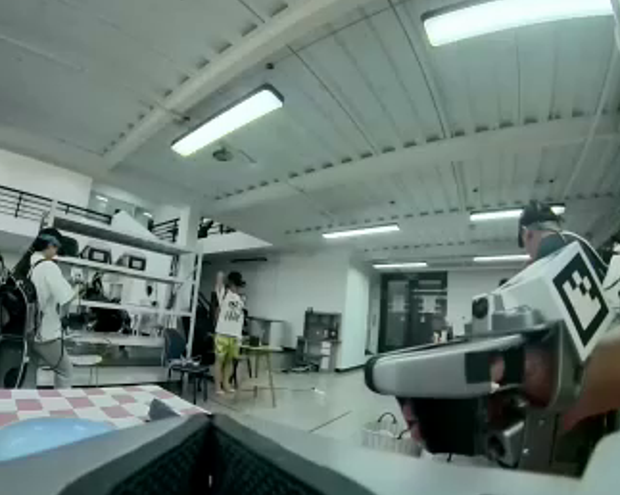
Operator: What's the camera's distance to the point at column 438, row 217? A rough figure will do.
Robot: 501 centimeters
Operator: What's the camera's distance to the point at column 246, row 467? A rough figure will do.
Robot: 7 centimeters
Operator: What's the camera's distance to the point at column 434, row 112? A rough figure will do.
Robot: 263 centimeters
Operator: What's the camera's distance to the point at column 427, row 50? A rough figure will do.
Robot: 196 centimeters
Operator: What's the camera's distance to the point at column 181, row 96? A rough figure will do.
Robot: 209 centimeters
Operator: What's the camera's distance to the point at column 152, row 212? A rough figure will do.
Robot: 495 centimeters
